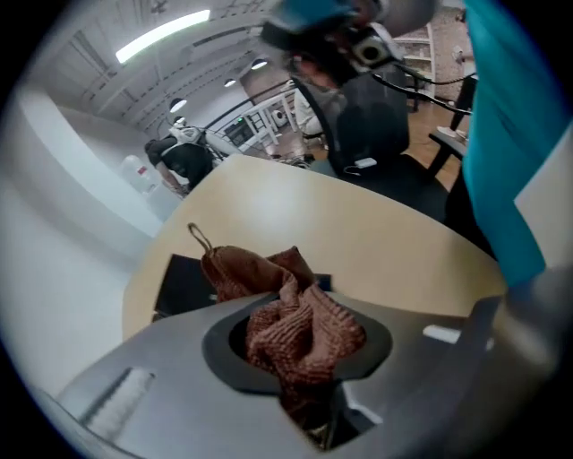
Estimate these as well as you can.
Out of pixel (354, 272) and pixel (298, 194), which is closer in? pixel (354, 272)
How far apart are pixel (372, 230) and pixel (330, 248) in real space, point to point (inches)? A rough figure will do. 2
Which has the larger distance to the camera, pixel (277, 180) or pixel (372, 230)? pixel (277, 180)
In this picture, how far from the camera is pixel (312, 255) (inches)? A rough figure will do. 6
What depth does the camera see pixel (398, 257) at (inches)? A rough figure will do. 4
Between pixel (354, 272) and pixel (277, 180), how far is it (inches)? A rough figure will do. 8
